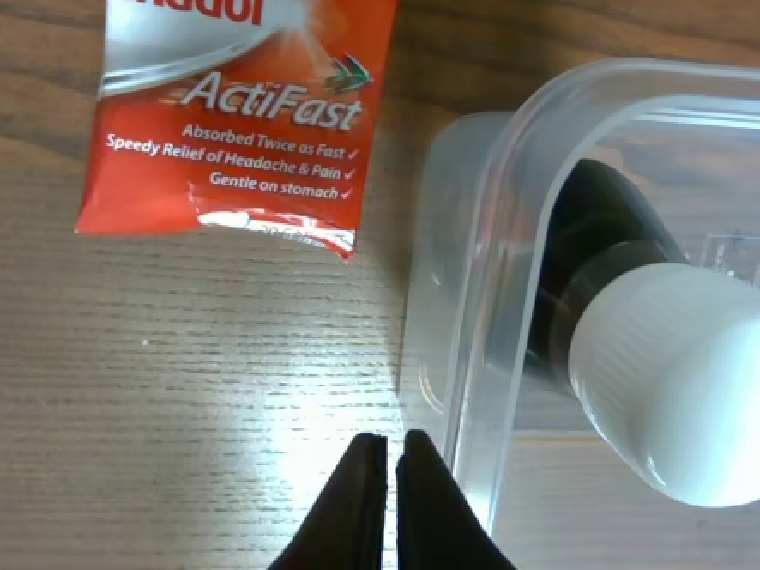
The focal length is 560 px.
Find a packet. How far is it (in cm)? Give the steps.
Pixel: (247, 31)
Opposite edges: (103, 74), (376, 109)
Apparent span = √((376 − 103)² + (109 − 74)²) = 275 px
Actual span ≈ 6.1 cm
Distance = focal length × actual span ÷ apparent span = 560 × 6.1 ÷ 275 = 12.4 cm
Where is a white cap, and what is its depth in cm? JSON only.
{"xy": [709, 375], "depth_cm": 9.2}
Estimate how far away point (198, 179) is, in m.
0.128
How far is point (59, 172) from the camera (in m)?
0.158
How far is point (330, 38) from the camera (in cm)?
12.7
